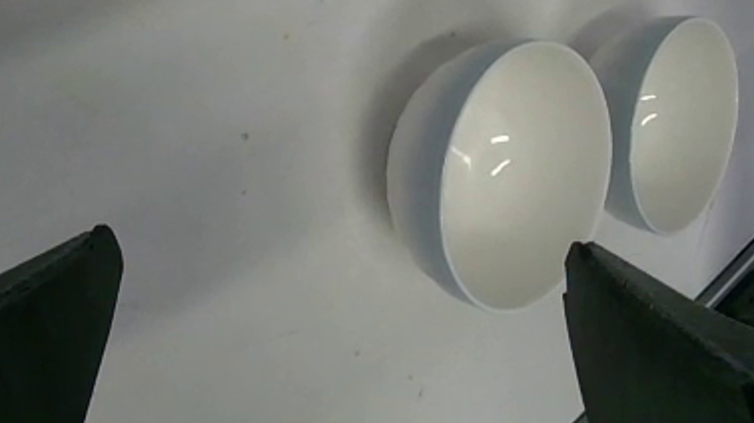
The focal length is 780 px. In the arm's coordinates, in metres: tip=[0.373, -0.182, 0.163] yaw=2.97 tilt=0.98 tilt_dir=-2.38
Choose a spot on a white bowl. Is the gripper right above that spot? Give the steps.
White bowl: at (499, 162)
Spot straight below the gripper: (58, 162)
Error right in the image ≈ 0.207 m
Error up in the image ≈ -0.017 m
Image right, in the arm's axes = (cos(yaw), sin(yaw)) = (cos(2.97), sin(2.97)) = (-0.985, 0.171)
Image up, in the arm's axes = (-sin(yaw), cos(yaw)) = (-0.171, -0.985)
Move = error right * image right + error up * image up = 0.207 * (-0.985, 0.171) + (-0.017) * (-0.171, -0.985) = (-0.201, 0.052) m
Target = tip + move = (0.373, -0.182) + (-0.201, 0.052) = (0.172, -0.130) m
Distance to move = sqrt((-0.201)^2 + 0.052^2) = 0.208 m
Lined up (within 0.02 m)? 0.208 >= 0.02, so no
